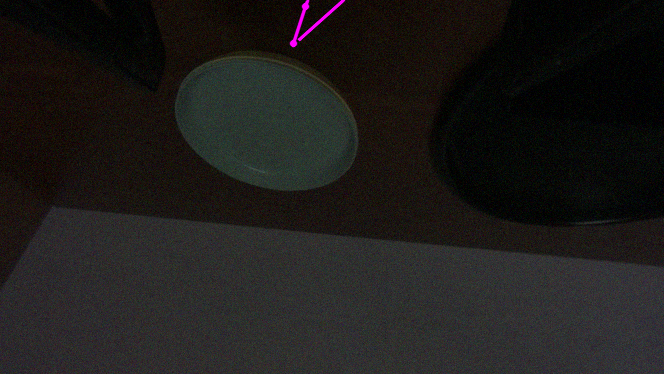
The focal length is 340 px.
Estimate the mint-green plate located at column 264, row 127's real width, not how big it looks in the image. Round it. About 18 cm
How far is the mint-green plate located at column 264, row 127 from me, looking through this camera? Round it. About 37 cm
